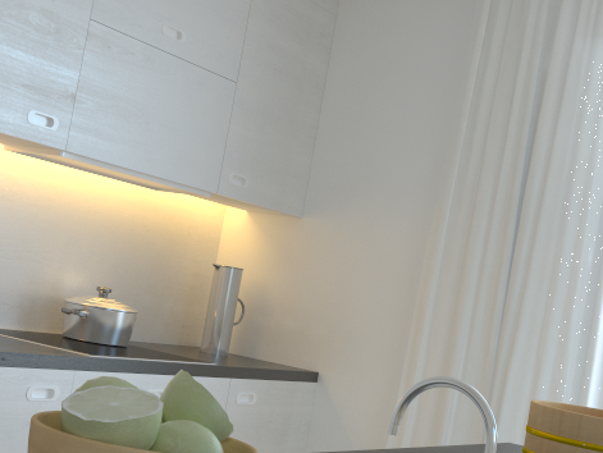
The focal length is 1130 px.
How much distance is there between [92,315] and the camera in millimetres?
3878

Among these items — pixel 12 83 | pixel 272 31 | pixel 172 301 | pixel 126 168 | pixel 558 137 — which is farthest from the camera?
pixel 172 301

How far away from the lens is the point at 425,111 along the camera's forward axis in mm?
4412

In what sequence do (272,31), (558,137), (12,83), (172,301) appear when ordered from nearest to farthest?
(12,83), (558,137), (272,31), (172,301)

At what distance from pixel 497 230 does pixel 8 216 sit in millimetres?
1728

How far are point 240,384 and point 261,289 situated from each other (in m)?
0.72

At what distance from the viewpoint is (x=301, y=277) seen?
4.60 metres

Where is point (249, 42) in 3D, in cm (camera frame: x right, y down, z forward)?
(-20, -68, 419)

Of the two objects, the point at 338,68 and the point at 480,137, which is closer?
the point at 480,137

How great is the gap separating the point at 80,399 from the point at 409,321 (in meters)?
3.41

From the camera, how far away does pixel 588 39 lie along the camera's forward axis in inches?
159

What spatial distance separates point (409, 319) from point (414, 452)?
192 cm

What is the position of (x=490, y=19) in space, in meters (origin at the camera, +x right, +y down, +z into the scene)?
(0.71, -0.78, 4.27)

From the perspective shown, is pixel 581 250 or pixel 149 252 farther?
pixel 149 252

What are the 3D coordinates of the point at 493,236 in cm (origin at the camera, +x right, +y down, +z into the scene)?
(70, 3, 412)

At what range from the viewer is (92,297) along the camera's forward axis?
3960 mm

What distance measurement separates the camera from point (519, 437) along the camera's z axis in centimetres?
392

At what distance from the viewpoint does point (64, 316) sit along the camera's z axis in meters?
3.94

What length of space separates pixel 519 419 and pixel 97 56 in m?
1.87

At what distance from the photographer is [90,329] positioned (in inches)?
153

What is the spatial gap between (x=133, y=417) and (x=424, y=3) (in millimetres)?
3754

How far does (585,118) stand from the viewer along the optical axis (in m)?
3.99

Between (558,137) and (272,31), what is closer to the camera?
(558,137)
